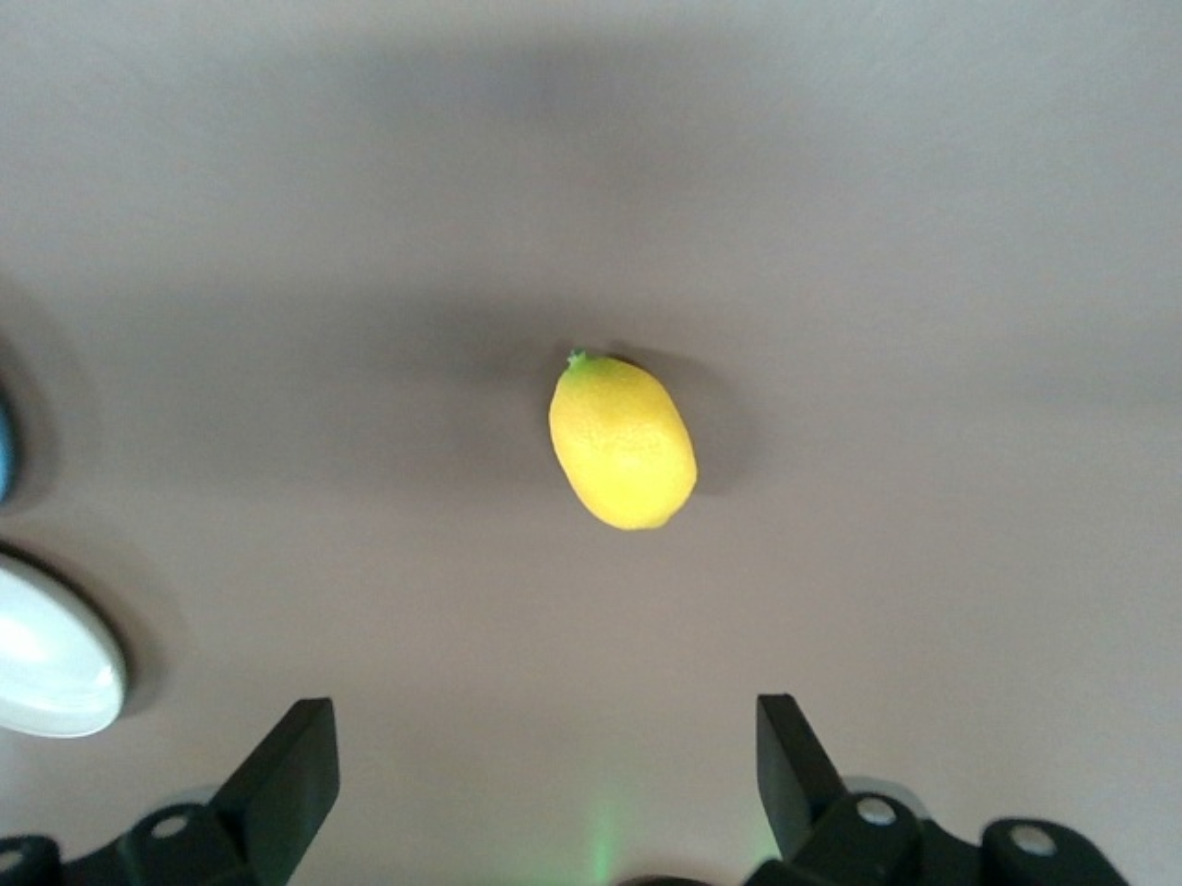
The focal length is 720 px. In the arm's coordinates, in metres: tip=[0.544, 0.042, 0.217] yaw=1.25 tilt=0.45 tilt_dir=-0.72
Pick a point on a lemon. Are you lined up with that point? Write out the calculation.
Lemon: at (617, 429)
Spot straight below the gripper: (650, 345)
Offset right in the image ≈ -0.009 m
Offset up in the image ≈ -0.019 m
Image right, in the arm's axes = (cos(yaw), sin(yaw)) = (cos(1.25), sin(1.25)) = (0.315, 0.949)
Image up, in the arm's axes = (-sin(yaw), cos(yaw)) = (-0.949, 0.315)
Move = offset right * image right + offset up * image up = -0.009 * (0.315, 0.949) + (-0.019) * (-0.949, 0.315) = (0.015, -0.015) m
New position = tip + move = (0.544, 0.042) + (0.015, -0.015) = (0.559, 0.027) m
Distance to move = sqrt(0.015^2 + (-0.015)^2) = 0.021 m
Lined up (within 0.02 m)? 0.021 >= 0.02, so no
